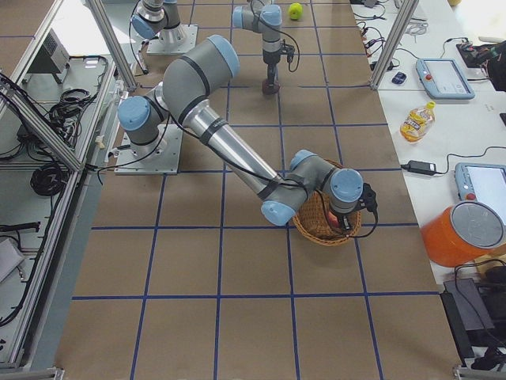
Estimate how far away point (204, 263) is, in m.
1.002
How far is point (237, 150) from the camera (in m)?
0.701
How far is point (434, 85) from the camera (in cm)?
148.2
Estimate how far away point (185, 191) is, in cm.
114.4
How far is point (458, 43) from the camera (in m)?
1.695
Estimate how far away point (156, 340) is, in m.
0.887
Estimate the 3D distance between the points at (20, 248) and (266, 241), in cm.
155.7
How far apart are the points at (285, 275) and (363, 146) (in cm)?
65.5
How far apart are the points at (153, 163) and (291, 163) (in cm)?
65.4
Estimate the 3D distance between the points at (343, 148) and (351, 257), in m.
0.471
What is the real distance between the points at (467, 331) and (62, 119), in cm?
258.5
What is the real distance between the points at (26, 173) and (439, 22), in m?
2.857
